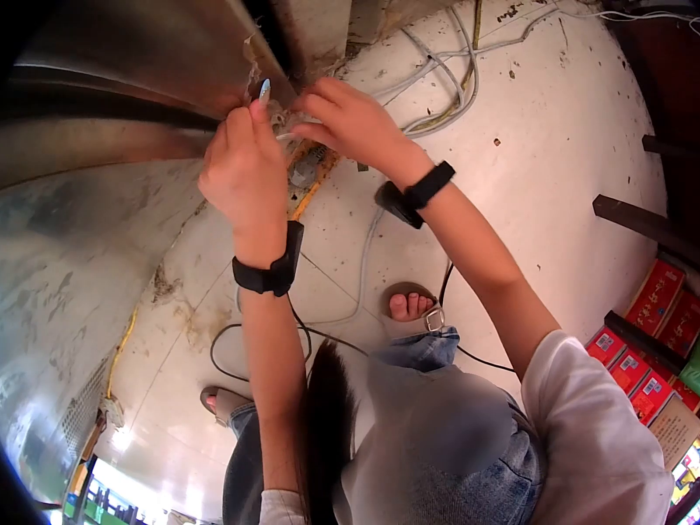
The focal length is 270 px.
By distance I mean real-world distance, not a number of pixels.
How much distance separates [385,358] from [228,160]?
0.322 metres

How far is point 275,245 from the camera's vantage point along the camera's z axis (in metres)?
0.232

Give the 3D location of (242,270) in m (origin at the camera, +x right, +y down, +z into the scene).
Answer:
(-0.099, 0.007, 0.235)

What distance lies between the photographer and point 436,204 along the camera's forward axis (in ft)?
0.879

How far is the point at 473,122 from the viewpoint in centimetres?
36.7

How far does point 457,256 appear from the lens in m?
0.288

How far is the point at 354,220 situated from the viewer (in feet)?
1.353

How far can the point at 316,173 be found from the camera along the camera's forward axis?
351mm

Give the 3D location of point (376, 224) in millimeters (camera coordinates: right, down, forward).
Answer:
(41, -59, 416)

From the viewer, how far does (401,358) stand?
0.369 m

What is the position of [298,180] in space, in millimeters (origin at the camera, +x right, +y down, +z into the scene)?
(-66, -105, 330)

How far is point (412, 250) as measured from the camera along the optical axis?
0.436 m

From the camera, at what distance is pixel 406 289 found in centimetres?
43.8
